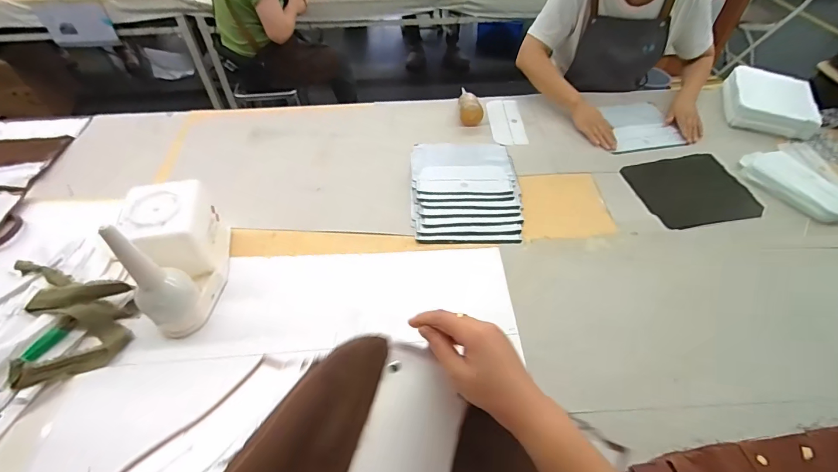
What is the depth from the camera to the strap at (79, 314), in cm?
70.1
